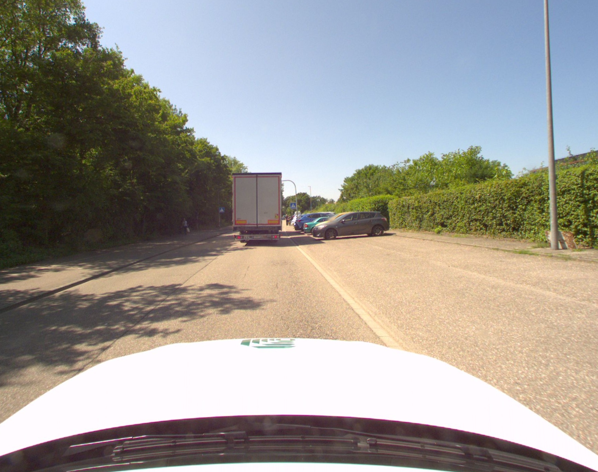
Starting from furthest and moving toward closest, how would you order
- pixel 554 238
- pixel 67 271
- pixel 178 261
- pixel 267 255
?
pixel 267 255, pixel 178 261, pixel 67 271, pixel 554 238

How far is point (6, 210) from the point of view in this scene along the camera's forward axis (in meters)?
12.2

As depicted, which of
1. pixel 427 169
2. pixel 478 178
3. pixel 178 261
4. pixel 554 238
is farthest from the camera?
pixel 427 169

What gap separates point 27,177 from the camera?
12896 millimetres

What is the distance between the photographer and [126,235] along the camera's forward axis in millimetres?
22740

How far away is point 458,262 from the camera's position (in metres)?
9.45

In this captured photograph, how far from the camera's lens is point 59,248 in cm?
1637

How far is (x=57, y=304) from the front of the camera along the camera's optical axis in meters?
6.60

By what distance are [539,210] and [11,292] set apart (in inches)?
595

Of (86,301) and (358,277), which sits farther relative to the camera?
(358,277)

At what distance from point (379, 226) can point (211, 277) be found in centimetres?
1292

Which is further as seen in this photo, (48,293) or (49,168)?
(49,168)

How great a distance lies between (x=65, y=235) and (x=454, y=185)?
2039 cm

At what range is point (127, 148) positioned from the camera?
56.4ft

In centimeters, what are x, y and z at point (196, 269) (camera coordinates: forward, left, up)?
(1044, 329, -103)

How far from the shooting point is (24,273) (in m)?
10.1

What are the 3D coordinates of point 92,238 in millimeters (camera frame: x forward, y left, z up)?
(19286, 12614, -153)

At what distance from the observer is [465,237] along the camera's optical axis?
15.2 m

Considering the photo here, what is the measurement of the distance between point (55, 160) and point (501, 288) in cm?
1649

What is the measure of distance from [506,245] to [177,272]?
1059cm

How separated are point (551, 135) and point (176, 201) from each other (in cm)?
2751

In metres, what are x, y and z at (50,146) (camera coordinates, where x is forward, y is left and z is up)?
(13.58, 11.10, 3.92)
